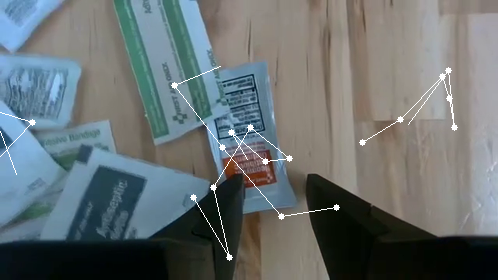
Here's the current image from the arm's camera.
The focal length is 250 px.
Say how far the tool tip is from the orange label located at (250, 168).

2.2 cm

